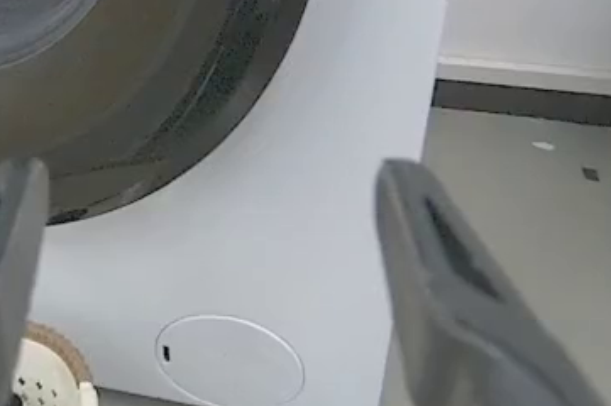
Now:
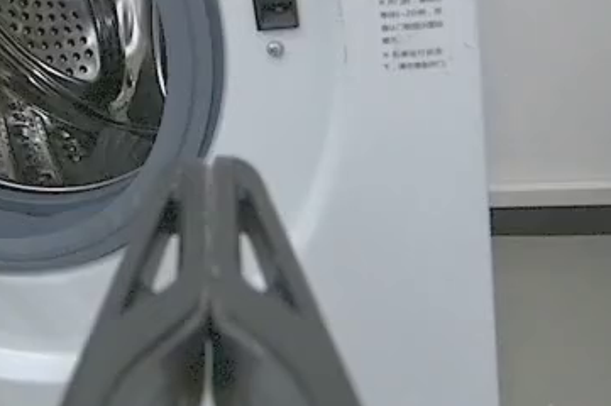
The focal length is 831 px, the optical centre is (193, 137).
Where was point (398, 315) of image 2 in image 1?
[330, 155]
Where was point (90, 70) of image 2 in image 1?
out of view
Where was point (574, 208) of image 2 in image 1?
[485, 86]
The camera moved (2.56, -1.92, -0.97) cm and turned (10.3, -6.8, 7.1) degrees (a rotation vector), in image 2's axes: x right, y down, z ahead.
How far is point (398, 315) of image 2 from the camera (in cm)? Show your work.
Match in image 1: (330, 155)
Lens distortion: small
With the camera's turn undone = (330, 155) rotated by (-10.3, 6.8, -7.1) degrees = (448, 285)
Parallax in x = 448 - 398 = 50 px
Pixels from centre = 448 - 193 = 255 px
Depth = (focal length * move right - pixels from centre * move ahead) / parallax = (831 * 2.56 - 255 * (-0.97)) / 50 = (2127.36 - (-247.35)) / 50 = 2374.71 / 50 = 47.5 cm
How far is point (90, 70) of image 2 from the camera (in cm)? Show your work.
Match in image 1: out of view, so can't triangulate
Depth by eye ≈ 91.0 cm
